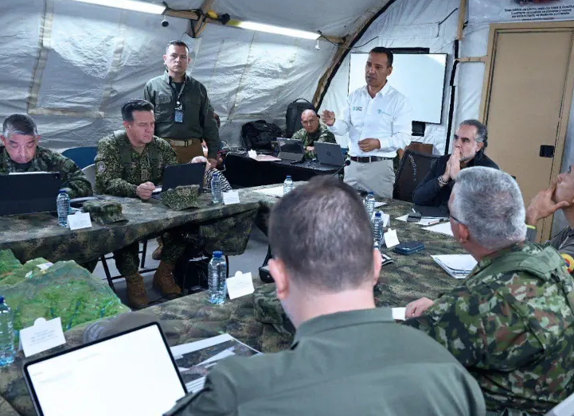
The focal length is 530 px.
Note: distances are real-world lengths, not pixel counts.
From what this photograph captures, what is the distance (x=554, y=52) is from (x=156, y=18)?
4090 mm

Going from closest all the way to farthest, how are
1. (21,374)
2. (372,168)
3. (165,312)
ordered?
1. (21,374)
2. (165,312)
3. (372,168)

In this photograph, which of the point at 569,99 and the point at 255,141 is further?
the point at 255,141

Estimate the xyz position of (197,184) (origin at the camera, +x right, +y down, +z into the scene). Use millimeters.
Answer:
(-586, -152, 3457)

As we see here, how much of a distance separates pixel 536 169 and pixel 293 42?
3225 mm

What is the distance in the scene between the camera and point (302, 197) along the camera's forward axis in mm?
918

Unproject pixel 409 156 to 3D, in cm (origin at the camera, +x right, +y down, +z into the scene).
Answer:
(95, -40, 409)

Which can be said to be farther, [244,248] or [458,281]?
[244,248]

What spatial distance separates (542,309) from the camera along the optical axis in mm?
1263

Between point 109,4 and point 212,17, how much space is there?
1.13 meters

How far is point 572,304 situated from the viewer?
4.33 ft

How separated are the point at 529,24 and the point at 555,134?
1197 mm

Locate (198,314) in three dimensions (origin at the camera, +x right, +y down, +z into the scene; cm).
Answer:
(-29, 35, 174)

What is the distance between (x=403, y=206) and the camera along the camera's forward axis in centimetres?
355

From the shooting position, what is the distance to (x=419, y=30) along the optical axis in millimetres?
6455

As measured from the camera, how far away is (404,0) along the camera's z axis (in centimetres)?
651

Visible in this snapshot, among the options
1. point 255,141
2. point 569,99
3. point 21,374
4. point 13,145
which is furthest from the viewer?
point 255,141

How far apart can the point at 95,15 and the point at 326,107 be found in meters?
3.66

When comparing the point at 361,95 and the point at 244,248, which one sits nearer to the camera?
the point at 244,248

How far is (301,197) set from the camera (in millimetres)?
919

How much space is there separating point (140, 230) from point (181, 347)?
5.07 ft

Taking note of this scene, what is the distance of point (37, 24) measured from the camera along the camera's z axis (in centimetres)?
442

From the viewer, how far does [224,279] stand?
1.87m
